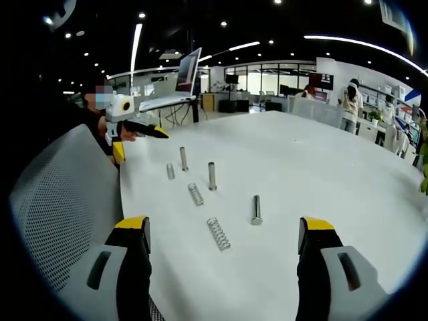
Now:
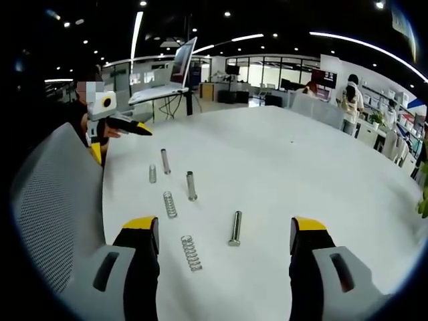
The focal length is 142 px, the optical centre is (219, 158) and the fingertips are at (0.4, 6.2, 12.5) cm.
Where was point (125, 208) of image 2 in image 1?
[146, 204]
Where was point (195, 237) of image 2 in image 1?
[219, 219]
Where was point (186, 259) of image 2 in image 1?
[214, 240]
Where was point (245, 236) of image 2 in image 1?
[265, 216]
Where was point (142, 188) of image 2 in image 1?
[162, 184]
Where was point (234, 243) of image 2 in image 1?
[257, 221]
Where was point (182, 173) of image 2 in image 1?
[200, 169]
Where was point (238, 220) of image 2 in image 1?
[258, 202]
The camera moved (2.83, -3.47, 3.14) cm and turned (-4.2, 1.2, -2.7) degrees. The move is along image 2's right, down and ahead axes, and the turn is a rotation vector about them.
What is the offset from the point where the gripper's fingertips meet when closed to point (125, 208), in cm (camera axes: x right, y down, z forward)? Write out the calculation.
In image 1: (146, 204)
Lens distortion: too large to triangulate
Depth ≈ 21.4 cm
Right of the camera ≈ -17.8 cm
Down from the camera ≈ 9.6 cm
From the fingertips = (right, down, depth) - fingertips = (-17.8, 9.6, 21.4) - (0.4, 6.2, 12.5) = (-18.2, 3.4, 8.9) cm
Would closing now pinch that exact spot? no
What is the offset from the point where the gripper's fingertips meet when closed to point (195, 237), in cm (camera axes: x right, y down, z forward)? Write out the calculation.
In image 1: (219, 219)
Lens distortion: too large to triangulate
Depth ≈ 18.6 cm
Right of the camera ≈ -3.5 cm
Down from the camera ≈ 11.6 cm
From the fingertips = (right, down, depth) - fingertips = (-3.5, 11.6, 18.6) - (0.4, 6.2, 12.5) = (-3.9, 5.4, 6.1) cm
Would closing now pinch that exact spot? no
